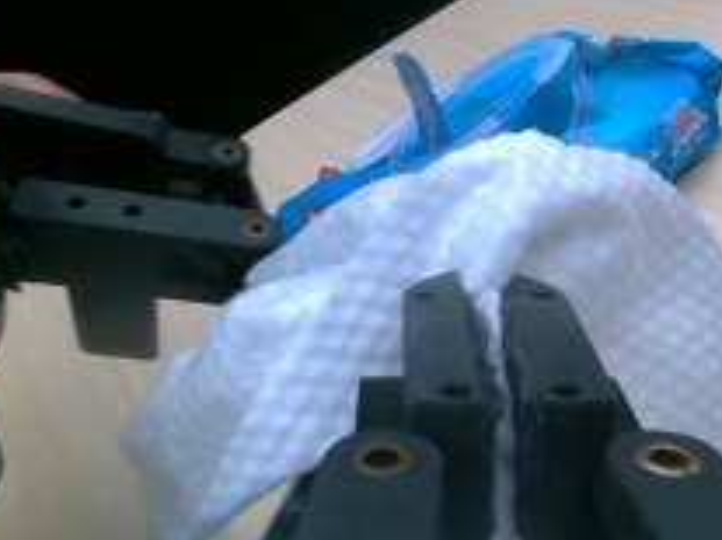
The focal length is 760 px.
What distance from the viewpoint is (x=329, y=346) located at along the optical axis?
0.105 metres

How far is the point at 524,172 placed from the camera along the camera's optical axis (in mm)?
120

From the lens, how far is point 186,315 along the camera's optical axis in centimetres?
41.7

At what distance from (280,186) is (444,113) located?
151mm

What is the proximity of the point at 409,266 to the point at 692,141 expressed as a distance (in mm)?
290

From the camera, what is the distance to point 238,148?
6.33 inches

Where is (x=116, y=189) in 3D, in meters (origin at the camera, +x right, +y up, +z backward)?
(-0.050, 0.016, -0.159)

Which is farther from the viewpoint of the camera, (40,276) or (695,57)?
(695,57)

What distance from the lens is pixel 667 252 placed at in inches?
5.03

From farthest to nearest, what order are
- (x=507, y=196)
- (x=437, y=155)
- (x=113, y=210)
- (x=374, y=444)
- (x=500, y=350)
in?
(x=437, y=155), (x=113, y=210), (x=507, y=196), (x=500, y=350), (x=374, y=444)

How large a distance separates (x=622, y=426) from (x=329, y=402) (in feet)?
0.132

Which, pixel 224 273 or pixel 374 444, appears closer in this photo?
pixel 374 444

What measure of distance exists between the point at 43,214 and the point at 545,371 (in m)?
0.100

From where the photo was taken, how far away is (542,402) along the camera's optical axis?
7.6 cm

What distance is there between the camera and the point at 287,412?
0.329ft

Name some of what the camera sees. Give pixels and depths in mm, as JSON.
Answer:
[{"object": "white textured wipe", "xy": [580, 249], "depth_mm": 120}]

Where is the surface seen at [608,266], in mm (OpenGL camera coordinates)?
(40, 1, -121)

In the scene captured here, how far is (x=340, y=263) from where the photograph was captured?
0.396ft
